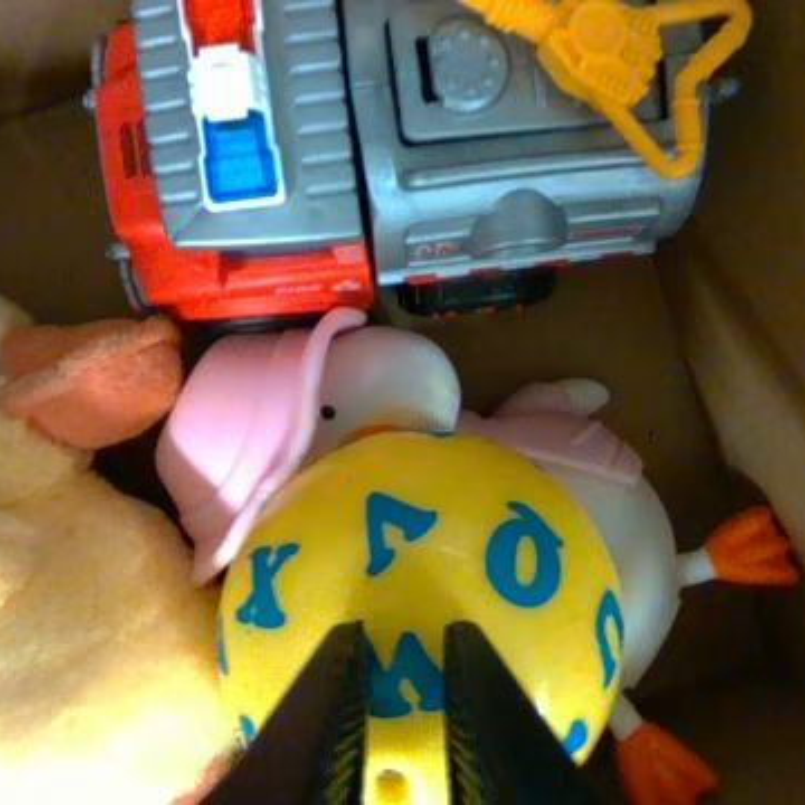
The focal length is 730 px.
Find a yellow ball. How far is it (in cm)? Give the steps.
Position in the image: (421, 535)
Edge pixels: (220, 618), (620, 618)
Size in pixels = 620 − 220 = 400 px
True size ≈ 5.9 cm
Distance from the camera = focal length × true size ÷ size in pixels = 730 × 5.9 ÷ 400 = 10.8 cm
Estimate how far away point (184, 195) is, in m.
0.10
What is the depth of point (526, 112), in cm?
9.8
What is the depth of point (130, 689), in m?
0.11
